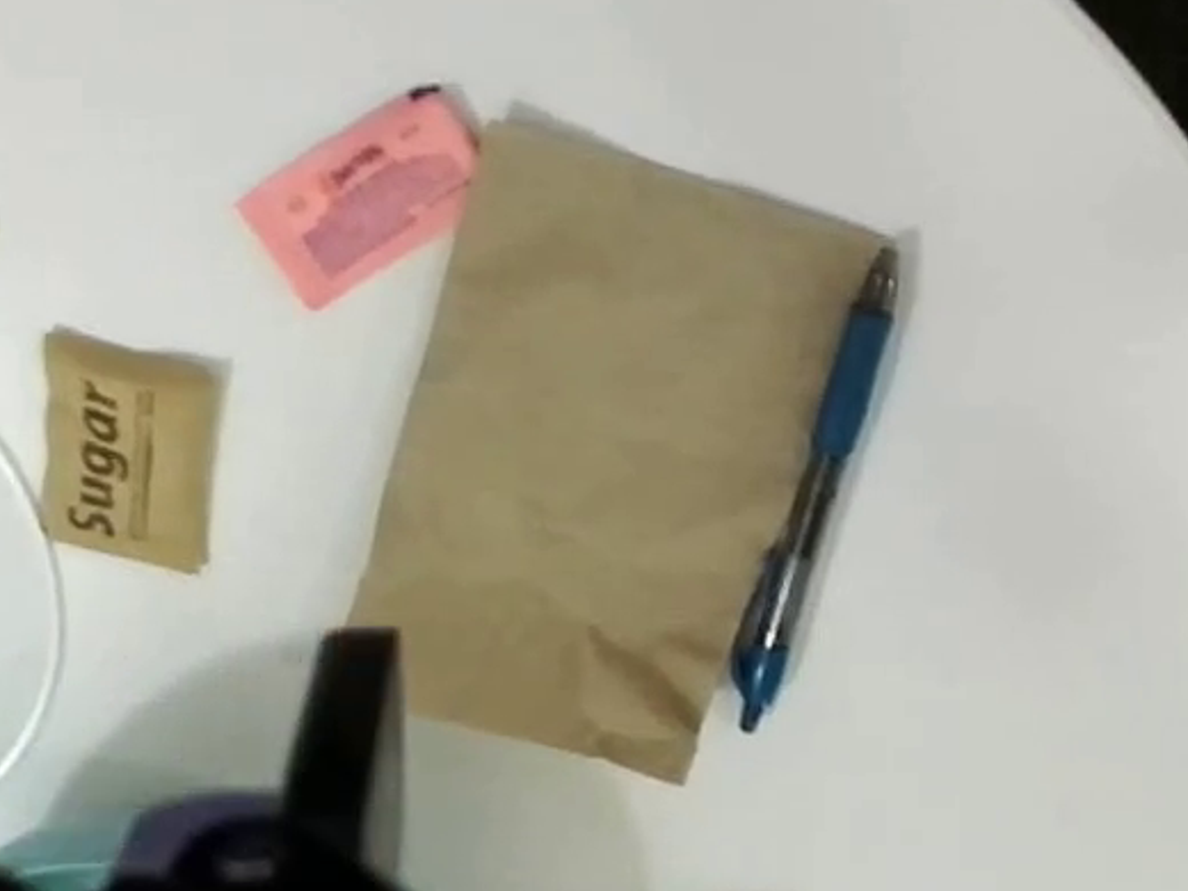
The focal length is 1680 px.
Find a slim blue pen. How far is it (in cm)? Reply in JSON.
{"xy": [860, 346], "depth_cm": 41.3}
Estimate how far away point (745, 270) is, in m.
0.418
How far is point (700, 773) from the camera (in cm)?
47.9
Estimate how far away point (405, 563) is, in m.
0.442
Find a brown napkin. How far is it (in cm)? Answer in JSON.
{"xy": [647, 289], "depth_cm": 42.1}
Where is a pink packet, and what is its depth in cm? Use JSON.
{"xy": [352, 204], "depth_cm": 42.0}
